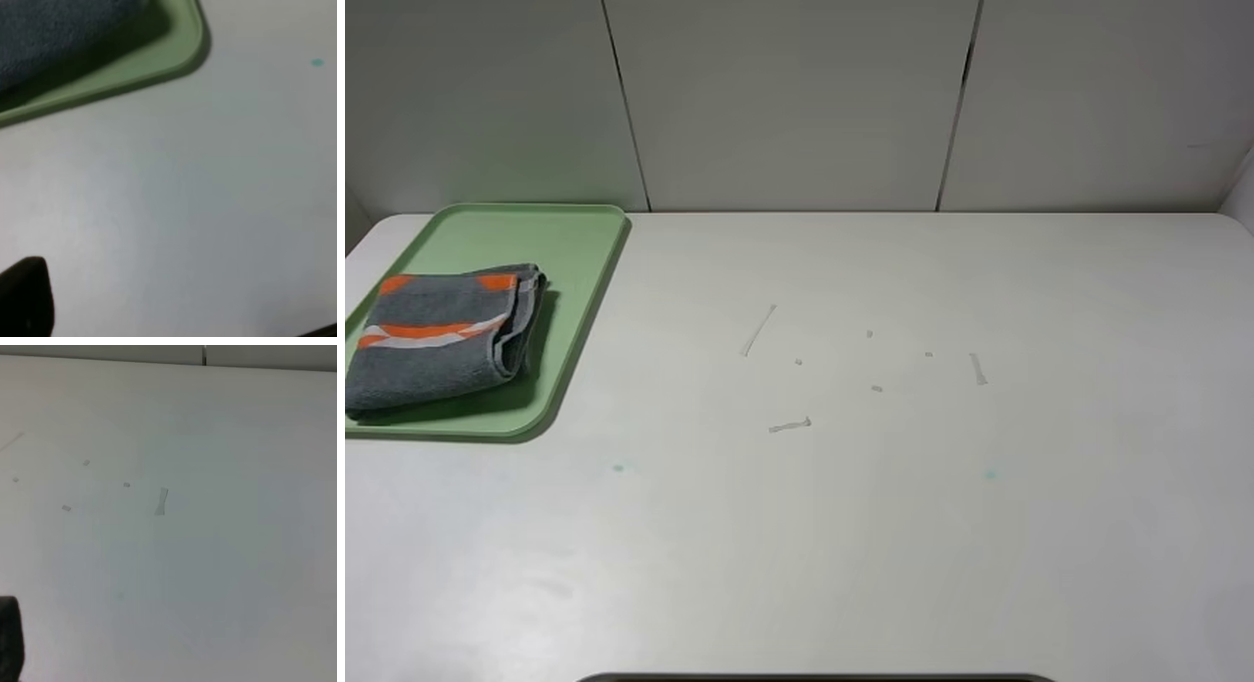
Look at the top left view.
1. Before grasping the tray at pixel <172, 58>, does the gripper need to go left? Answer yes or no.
yes
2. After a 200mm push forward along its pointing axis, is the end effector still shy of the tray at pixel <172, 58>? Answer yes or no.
yes
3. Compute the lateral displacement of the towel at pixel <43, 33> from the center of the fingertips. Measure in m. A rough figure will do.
left: 0.13
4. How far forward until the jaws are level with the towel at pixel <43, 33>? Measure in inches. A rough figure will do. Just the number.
9
